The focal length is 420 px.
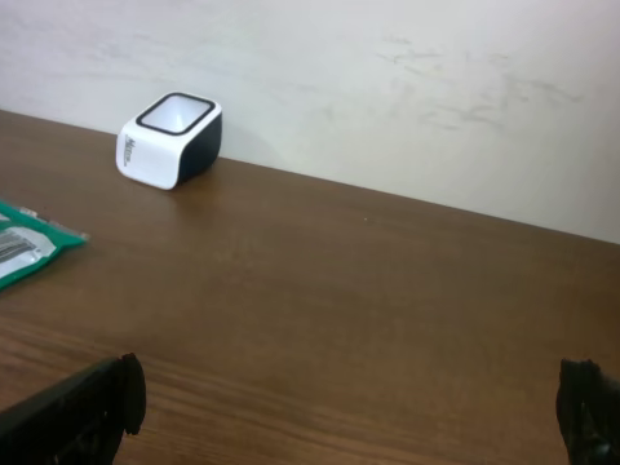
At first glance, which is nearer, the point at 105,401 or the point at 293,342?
the point at 105,401

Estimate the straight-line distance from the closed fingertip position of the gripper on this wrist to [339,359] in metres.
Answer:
0.244

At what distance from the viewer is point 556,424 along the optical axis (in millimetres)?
300

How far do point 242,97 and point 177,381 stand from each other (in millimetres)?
426

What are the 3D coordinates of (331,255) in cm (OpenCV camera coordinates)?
(2.4, 2.4, 45.7)

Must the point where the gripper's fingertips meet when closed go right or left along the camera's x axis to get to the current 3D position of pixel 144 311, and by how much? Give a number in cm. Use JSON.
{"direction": "left", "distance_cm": 13.9}

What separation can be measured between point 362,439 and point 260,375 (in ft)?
0.276

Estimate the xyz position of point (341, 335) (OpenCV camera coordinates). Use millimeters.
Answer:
(27, 86, 352)

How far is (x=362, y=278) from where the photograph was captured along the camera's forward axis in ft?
1.404

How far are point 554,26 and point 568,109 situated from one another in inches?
4.21

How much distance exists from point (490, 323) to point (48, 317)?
377mm

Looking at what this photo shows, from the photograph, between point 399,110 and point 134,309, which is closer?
point 134,309

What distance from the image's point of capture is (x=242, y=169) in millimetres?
618

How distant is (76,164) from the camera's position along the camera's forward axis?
21.85 inches

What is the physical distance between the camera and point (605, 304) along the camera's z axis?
1.480ft

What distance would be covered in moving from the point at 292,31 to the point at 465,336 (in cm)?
43.0

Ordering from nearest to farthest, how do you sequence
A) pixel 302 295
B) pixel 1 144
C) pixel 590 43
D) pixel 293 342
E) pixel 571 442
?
pixel 571 442
pixel 293 342
pixel 302 295
pixel 590 43
pixel 1 144

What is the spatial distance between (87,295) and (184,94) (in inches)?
13.00

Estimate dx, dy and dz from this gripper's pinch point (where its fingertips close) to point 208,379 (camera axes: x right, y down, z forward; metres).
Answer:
(-0.076, 0.067, 0.202)

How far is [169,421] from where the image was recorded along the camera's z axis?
265 mm

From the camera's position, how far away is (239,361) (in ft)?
1.032

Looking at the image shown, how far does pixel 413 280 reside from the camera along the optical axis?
1.433 ft

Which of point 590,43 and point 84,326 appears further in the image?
point 590,43

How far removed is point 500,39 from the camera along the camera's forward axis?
0.507 metres

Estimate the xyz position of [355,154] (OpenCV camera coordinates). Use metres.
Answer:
(0.068, -0.114, 0.610)

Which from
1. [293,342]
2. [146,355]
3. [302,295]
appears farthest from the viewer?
[302,295]

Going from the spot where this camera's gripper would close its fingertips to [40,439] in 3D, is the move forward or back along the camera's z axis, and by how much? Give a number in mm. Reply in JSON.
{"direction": "back", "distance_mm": 23}
